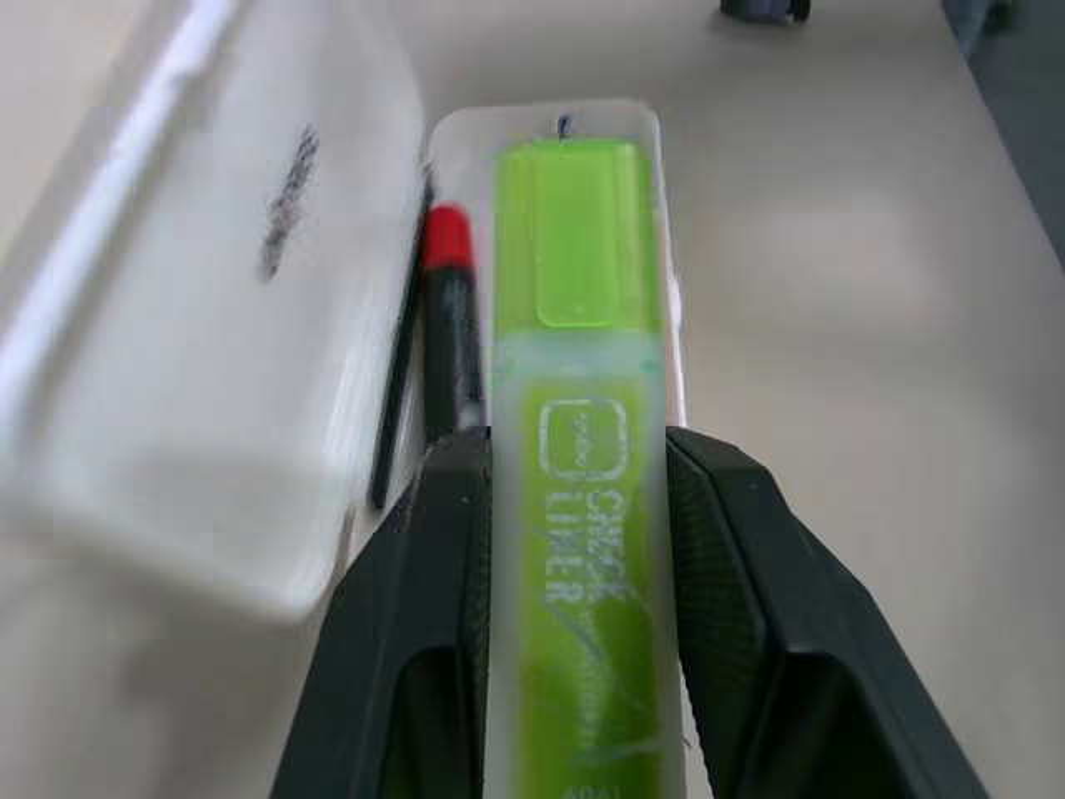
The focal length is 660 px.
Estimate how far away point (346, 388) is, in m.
0.188
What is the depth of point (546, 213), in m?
0.094
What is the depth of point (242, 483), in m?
0.143
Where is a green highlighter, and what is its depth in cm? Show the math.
Pixel: (583, 666)
Edge pixels: (493, 468), (664, 468)
Size in the image = 664 - 493 = 171 px
True size ~ 2.2 cm
Distance = focal length * true size / size in the image = 660 * 2.2 / 171 = 8.5 cm
